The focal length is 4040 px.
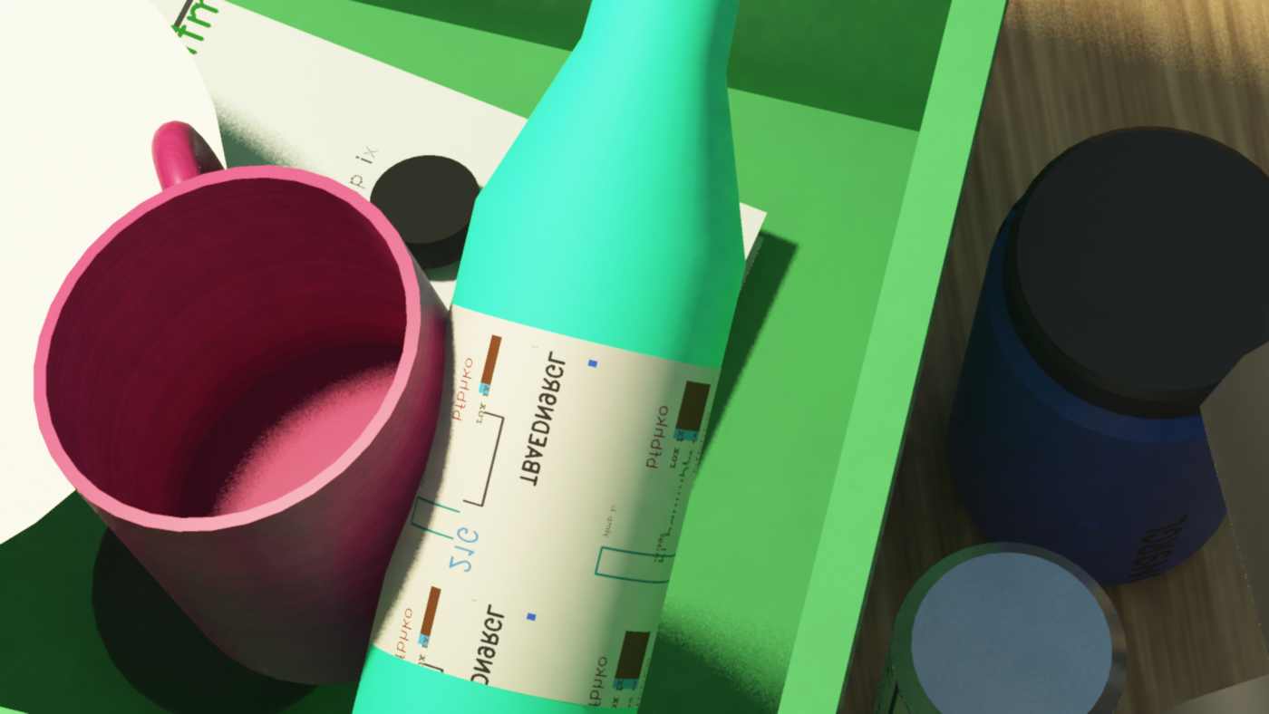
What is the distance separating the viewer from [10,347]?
951mm

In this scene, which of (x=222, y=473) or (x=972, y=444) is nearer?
(x=222, y=473)

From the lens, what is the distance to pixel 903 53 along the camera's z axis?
1.059 m

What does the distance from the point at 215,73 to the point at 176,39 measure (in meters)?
0.104

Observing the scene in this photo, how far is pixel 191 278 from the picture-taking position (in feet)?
2.968

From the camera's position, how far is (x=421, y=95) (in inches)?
42.51

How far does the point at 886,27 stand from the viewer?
1048 mm

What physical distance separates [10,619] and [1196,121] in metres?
0.347

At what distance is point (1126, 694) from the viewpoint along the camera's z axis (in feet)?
3.412

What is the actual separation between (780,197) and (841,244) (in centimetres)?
2.1

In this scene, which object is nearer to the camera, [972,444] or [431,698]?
[431,698]

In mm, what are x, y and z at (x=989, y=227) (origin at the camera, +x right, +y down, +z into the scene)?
(96, -35, 1090)

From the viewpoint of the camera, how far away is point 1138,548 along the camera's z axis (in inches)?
40.19

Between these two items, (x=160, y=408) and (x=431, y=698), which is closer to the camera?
(x=431, y=698)

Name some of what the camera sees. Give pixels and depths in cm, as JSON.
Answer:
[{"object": "jar", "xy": [1111, 350], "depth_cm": 93.9}]

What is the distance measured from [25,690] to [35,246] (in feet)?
0.427

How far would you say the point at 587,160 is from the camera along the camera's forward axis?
84.7 cm

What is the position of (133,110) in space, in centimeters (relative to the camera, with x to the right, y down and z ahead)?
(-12.1, -5.9, 97.2)
